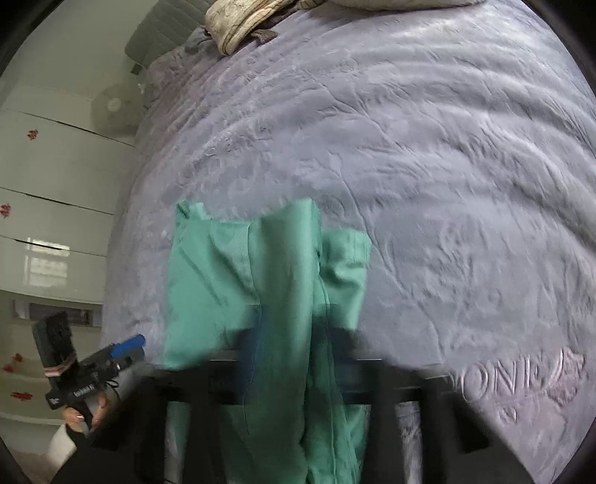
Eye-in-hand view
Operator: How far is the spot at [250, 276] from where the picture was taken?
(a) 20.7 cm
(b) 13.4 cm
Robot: a
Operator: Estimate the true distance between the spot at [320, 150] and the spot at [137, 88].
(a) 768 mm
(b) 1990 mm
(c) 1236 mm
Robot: b
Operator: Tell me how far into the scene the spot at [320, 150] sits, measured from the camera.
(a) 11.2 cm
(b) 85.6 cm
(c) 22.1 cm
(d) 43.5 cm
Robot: c
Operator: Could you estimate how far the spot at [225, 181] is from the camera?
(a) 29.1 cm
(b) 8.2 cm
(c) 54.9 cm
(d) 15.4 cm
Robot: a
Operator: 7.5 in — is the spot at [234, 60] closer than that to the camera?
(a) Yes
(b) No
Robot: b
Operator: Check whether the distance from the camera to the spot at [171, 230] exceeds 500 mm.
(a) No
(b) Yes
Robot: a
